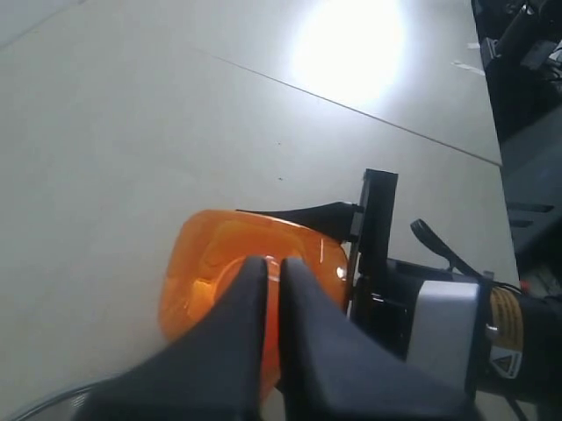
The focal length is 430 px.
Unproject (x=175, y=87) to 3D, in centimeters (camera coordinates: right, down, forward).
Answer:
(-13.9, -14.0, 58.3)

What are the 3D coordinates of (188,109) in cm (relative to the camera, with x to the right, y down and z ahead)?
(-11.7, -10.6, 56.0)

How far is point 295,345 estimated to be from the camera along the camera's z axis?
0.257 feet

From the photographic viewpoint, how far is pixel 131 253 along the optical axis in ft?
1.333

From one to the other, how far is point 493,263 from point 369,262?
1.132ft

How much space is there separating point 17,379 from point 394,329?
278 mm

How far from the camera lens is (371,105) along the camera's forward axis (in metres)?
0.664

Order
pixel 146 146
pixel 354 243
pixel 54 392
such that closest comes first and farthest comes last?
pixel 354 243 < pixel 54 392 < pixel 146 146

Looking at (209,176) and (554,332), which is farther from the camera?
(209,176)

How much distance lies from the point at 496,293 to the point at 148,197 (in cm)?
33.9

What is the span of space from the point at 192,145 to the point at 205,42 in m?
0.233

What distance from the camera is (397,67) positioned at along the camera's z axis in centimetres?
76.1

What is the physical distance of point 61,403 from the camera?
313 millimetres

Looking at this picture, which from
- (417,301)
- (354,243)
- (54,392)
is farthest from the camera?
(54,392)

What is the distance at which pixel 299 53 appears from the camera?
71.6 centimetres

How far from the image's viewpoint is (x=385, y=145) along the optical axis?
0.607 metres

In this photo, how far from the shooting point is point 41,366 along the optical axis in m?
0.328

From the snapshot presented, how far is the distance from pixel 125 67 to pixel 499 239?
0.529m

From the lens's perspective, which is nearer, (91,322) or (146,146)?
(91,322)

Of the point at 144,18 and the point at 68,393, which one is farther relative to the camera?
the point at 144,18

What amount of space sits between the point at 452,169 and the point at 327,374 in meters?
0.594

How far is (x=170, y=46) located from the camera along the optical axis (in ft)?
2.110

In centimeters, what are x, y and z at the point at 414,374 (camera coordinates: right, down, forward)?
(2.0, 2.7, 6.5)
